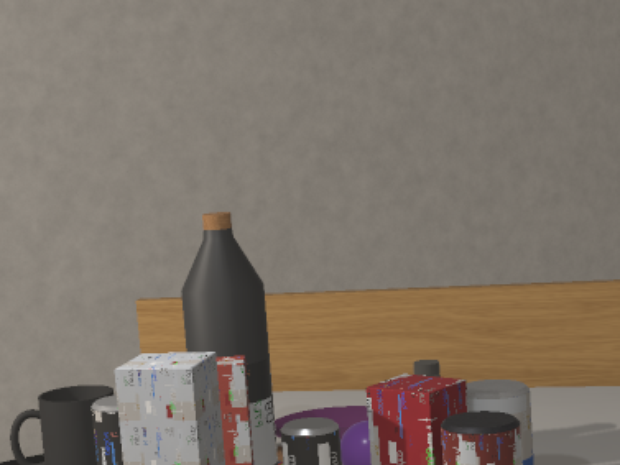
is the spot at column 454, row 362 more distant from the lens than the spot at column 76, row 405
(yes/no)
Yes.

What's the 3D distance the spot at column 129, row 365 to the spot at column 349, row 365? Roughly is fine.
Taking depth into account, the spot at column 129, row 365 and the spot at column 349, row 365 are 3 feet apart.

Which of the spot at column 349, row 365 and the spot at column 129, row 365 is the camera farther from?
As for the spot at column 349, row 365 and the spot at column 129, row 365, the farther away is the spot at column 349, row 365.

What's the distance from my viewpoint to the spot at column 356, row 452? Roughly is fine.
Measured from the camera, the spot at column 356, row 452 is 5 feet away.

